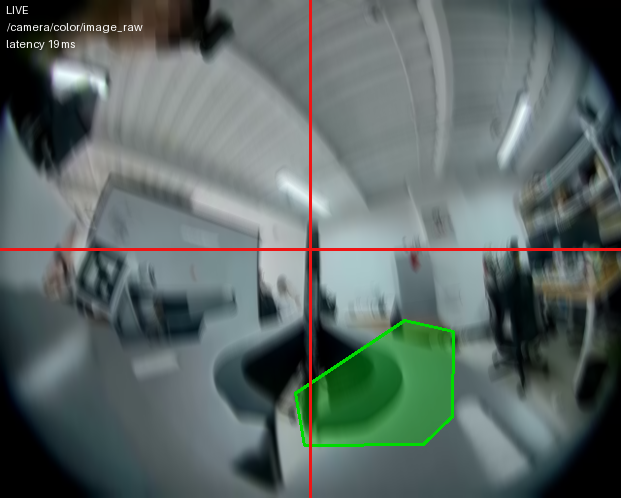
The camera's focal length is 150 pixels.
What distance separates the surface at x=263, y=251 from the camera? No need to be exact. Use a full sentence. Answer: Along the camera's viewing axis, the surface at x=263, y=251 is 15 feet out.
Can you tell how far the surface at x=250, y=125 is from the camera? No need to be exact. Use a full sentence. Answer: The surface at x=250, y=125 appears at a camera distance of 4 feet.
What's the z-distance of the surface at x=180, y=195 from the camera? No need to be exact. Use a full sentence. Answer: The photo places the surface at x=180, y=195 at a depth of 7 feet.
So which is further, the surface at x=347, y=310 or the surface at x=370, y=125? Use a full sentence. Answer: Ranking the surface at x=347, y=310 and the surface at x=370, y=125 by depth, the farther comes out as the surface at x=347, y=310.
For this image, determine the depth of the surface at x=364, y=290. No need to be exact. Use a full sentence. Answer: The distance between the lens and the surface at x=364, y=290 is 9 feet.
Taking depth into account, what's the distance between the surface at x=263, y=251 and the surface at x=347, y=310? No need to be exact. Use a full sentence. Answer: As the crow flies, the surface at x=263, y=251 to the surface at x=347, y=310 is 10 feet.
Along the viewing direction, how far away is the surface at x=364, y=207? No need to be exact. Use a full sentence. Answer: The surface at x=364, y=207 appears at a camera distance of 9 feet.
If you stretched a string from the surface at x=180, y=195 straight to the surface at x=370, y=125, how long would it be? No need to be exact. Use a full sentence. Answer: A straight line from the surface at x=180, y=195 to the surface at x=370, y=125 would be 11 feet long.
